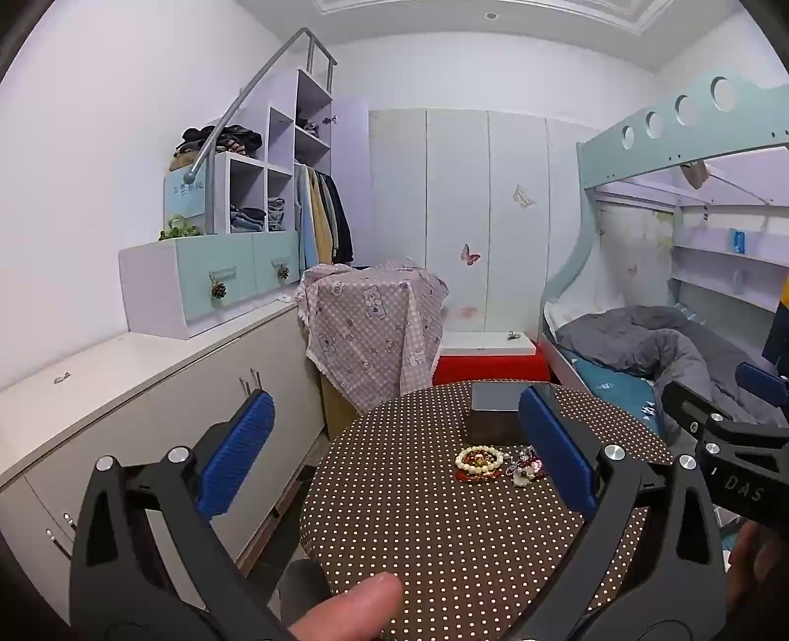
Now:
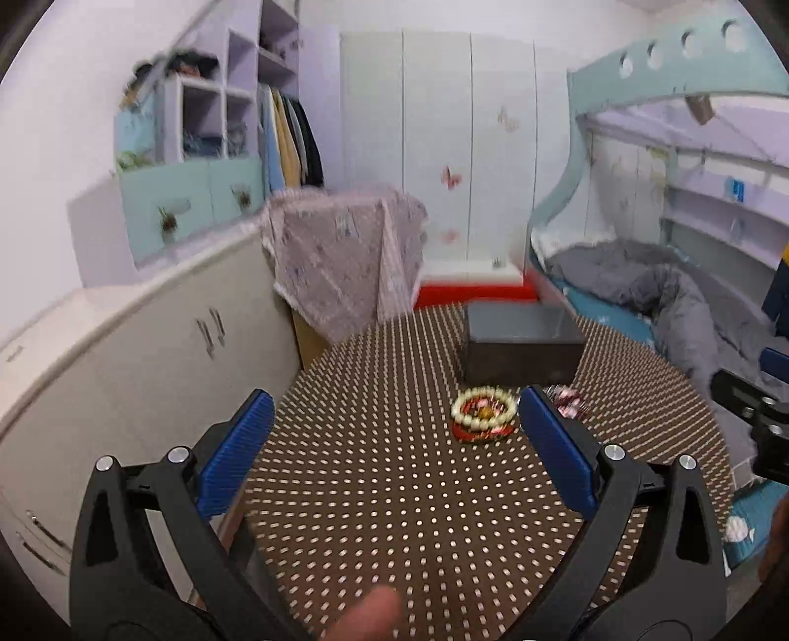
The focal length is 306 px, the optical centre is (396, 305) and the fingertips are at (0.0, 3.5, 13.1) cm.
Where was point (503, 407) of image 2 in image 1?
[493, 458]
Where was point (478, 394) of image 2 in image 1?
[476, 449]
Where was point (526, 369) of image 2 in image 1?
[515, 432]
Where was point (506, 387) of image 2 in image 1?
[498, 446]
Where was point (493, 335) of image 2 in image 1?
[490, 408]
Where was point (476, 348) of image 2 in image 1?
[476, 415]
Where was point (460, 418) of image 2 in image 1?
[461, 465]
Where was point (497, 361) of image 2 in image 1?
[494, 425]
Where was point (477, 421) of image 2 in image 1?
[473, 467]
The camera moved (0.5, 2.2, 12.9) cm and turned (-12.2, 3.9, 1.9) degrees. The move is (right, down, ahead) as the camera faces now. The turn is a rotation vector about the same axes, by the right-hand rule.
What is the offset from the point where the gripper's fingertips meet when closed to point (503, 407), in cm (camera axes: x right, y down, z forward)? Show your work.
In image 1: (493, 458)
Lens distortion: too large to triangulate
Depth ≈ 29.3 cm
Right of the camera ≈ 11.2 cm
Down from the camera ≈ 10.6 cm
Offset = (right, down, depth) - fingertips = (11.2, 10.6, 29.3) - (0.0, 3.5, 13.1) = (11.2, 7.1, 16.2) cm
Between the fingers? no
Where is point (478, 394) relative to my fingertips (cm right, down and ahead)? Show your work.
In image 1: (476, 449)
Lens distortion: too large to triangulate
Depth ≈ 31.5 cm
Right of the camera ≈ 9.0 cm
Down from the camera ≈ 9.7 cm
Offset = (right, down, depth) - fingertips = (9.0, 9.7, 31.5) - (0.0, 3.5, 13.1) = (9.0, 6.2, 18.4) cm
Between the fingers? no
